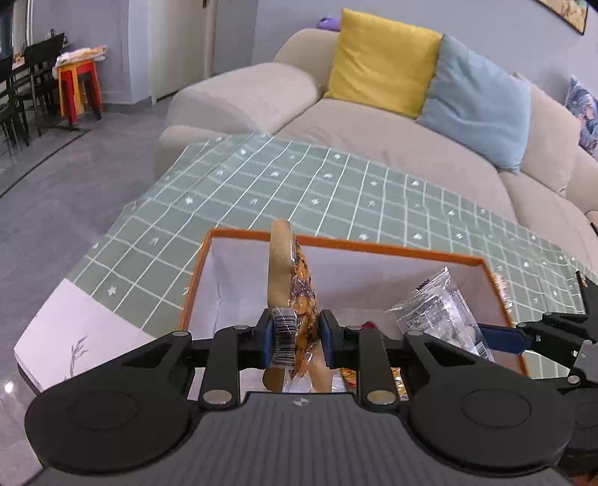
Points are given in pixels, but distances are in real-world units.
- distance point (535, 294) to point (200, 235): 61.5 cm
- depth margin point (289, 127) over point (271, 207): 25.6 cm
- depth of point (467, 214): 54.0 cm
- point (91, 334)–point (289, 127) distance: 66.1 cm
- depth of point (91, 334): 24.9 cm
